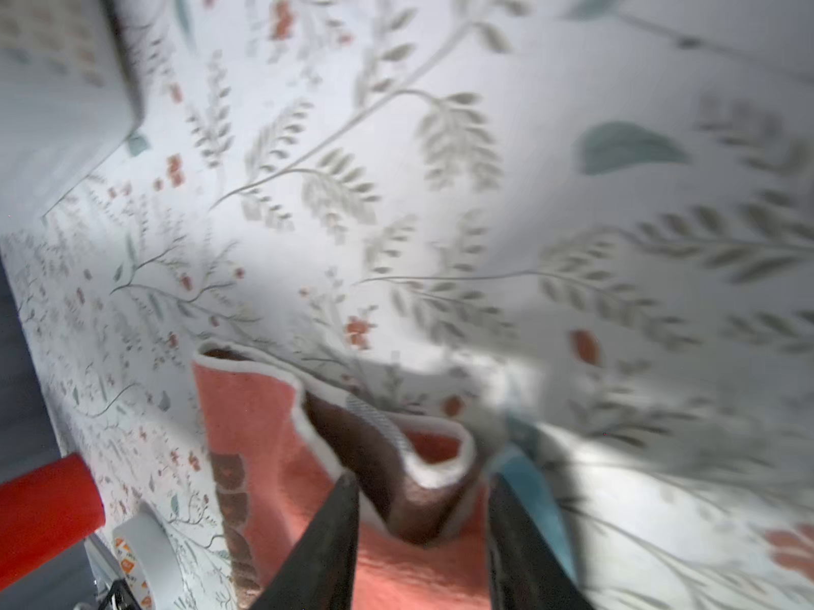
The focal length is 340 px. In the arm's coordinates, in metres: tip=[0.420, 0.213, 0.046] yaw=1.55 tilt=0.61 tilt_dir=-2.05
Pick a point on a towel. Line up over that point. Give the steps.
Towel: pixel (288, 428)
Going straight down, the gripper lands at: (462, 439)
Error right in the picture ≈ -0.077 m
Error up in the picture ≈ -0.014 m, ignoring height (the point only appears above the landing spot because of the viewpoint)
Picture right, in the arm's axes = (cos(yaw), sin(yaw)) = (cos(1.55), sin(1.55)) = (0.021, 1.000)
Picture up, in the arm's axes = (-sin(yaw), cos(yaw)) = (-1.000, 0.021)
Move = error right × picture right + error up × picture up = -0.077 × (0.021, 1.000) + (-0.014) × (-1.000, 0.021) = (0.012, -0.077) m
Goal = tip + move = (0.420, 0.213) + (0.012, -0.077) = (0.432, 0.136) m
Length of the move = √(0.012² + (-0.077)²) = 0.078 m
Lined up before moving (within 0.02 m)? 0.078 ≥ 0.02, so no
